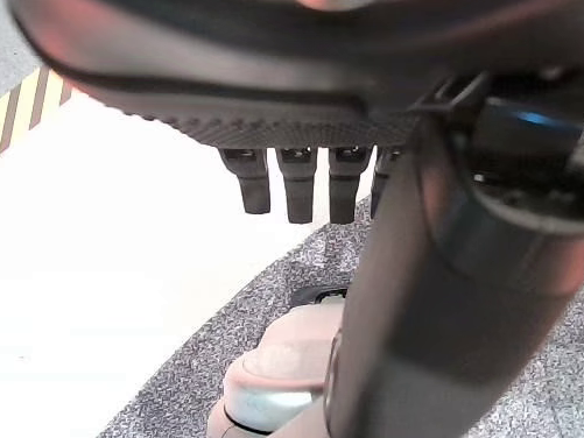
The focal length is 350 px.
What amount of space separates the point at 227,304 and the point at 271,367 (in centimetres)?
29.8

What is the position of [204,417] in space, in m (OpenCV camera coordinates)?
(-0.113, 0.259, 0.454)

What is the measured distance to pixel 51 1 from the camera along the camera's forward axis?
0.05 m

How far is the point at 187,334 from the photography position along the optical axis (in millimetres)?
476

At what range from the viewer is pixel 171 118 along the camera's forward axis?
7.5 centimetres

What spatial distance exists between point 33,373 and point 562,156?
62.1cm

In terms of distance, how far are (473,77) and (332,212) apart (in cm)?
13.9

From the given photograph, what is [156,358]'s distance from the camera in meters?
0.47

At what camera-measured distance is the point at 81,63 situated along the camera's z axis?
6.1 centimetres

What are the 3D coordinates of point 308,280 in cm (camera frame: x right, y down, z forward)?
(2.3, 8.3, 47.1)

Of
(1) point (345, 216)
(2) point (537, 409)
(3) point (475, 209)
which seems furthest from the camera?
(2) point (537, 409)

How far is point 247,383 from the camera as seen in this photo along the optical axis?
182 mm

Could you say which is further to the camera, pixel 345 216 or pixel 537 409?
pixel 537 409

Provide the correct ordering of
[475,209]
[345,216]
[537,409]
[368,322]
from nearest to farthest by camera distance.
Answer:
[475,209], [368,322], [345,216], [537,409]

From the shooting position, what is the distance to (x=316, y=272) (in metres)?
0.47

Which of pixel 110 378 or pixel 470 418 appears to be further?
pixel 110 378

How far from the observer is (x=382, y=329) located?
0.06 meters

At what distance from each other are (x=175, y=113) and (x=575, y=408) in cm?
57.0

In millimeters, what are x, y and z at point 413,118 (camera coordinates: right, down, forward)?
(21, -18, 62)

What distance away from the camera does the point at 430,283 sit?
5.4 cm

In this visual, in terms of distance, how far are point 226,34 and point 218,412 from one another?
0.19 metres

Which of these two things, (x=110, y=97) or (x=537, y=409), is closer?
(x=110, y=97)

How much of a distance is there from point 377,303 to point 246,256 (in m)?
0.43
